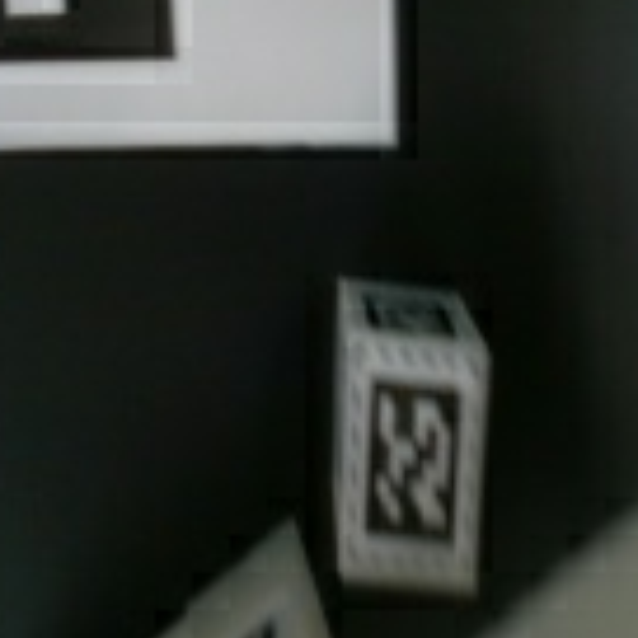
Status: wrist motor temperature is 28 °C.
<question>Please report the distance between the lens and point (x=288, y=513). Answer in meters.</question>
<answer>0.190 metres</answer>
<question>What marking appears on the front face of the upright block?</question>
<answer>It bears a black rectangle containing an irregular white pattern, similar to a fiducial marker.</answer>
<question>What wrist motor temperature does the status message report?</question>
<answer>28 °C.</answer>
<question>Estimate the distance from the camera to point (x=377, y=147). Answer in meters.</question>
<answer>0.179 metres</answer>
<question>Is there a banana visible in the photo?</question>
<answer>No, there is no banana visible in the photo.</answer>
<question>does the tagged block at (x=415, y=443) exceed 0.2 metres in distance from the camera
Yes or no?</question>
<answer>No</answer>
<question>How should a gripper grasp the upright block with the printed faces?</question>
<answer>Gently, by two opposite sides.</answer>
